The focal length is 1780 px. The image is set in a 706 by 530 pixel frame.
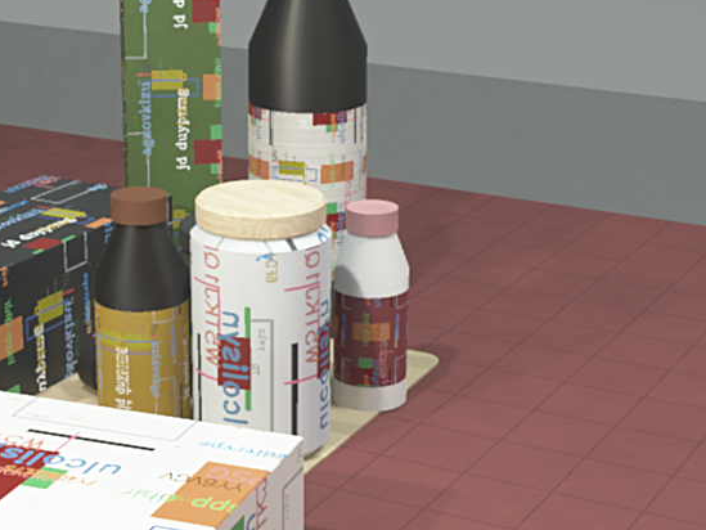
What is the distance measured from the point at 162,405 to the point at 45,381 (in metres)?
0.129

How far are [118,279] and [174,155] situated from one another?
0.337m

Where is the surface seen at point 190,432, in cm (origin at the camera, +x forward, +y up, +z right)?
(85.8, -8.1, -7.8)

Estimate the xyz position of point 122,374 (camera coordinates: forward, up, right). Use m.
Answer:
(0.955, -0.059, -0.123)

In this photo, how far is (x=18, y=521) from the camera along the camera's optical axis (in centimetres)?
76.5

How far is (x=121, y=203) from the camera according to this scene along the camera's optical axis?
937 mm

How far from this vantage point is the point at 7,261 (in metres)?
1.021

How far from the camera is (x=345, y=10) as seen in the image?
1.109 meters

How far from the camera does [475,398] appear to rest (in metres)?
1.064

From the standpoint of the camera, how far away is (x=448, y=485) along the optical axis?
0.946 m

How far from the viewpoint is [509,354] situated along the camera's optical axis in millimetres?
1136

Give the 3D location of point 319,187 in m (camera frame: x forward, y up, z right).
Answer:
(1.120, 0.049, -0.021)

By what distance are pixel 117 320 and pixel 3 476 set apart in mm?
157

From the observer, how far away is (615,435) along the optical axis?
1.013 m

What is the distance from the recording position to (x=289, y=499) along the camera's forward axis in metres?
0.847
